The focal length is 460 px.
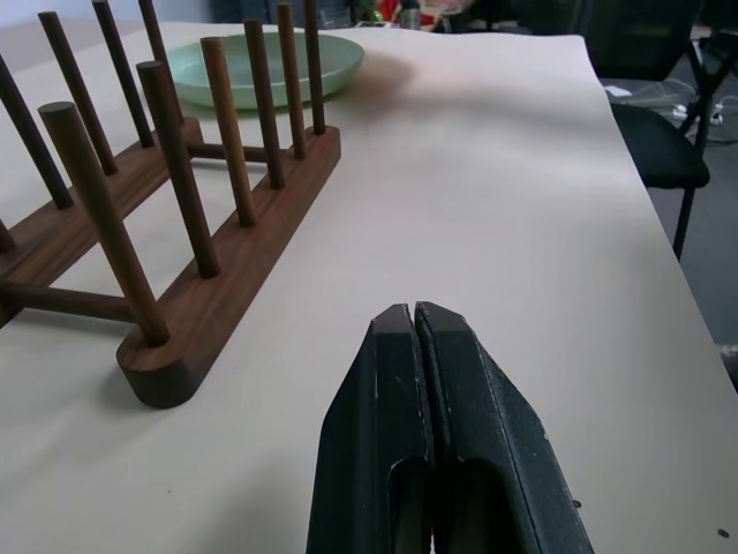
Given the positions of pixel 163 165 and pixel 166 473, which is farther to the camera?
pixel 163 165

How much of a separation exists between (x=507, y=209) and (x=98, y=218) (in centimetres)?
20.1

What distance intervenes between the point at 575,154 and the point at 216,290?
257 mm

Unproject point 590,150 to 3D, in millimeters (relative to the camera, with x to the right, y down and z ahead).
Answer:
(153, -90, 314)

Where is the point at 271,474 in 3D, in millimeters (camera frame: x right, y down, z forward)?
(-29, 58, 136)

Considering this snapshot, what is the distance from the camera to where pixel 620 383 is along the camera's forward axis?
16.1cm

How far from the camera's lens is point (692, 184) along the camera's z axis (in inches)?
39.48

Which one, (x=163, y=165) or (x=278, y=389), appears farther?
(x=163, y=165)

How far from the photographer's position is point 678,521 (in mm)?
125

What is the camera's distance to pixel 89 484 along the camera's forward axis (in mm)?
134

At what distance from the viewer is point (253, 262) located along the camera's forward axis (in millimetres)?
195

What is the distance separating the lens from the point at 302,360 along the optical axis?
171 millimetres

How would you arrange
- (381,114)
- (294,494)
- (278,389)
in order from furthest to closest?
(381,114) → (278,389) → (294,494)

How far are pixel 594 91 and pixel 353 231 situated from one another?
310mm

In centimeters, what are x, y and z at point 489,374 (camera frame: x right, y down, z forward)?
(1.9, 1.5, 7.3)

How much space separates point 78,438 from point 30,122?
0.15 meters

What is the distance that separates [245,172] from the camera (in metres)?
0.20

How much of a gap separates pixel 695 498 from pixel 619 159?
0.775 ft

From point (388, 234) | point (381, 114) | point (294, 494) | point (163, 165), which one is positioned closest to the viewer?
point (294, 494)

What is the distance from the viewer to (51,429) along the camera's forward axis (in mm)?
149

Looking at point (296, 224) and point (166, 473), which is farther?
point (296, 224)

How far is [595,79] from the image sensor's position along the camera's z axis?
44.0 cm

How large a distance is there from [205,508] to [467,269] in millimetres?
143
